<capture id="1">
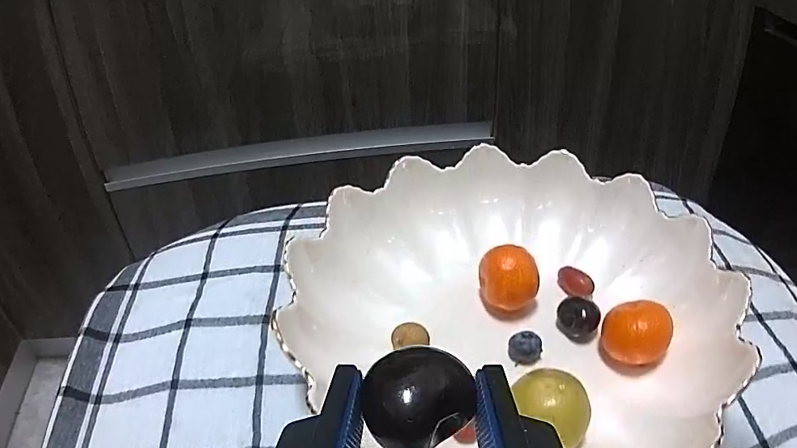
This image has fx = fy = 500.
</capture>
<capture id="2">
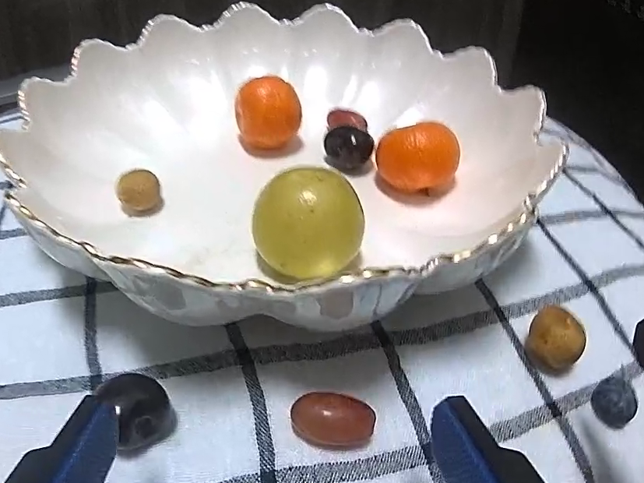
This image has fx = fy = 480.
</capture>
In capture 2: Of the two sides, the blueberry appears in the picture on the right.
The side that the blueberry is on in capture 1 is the right.
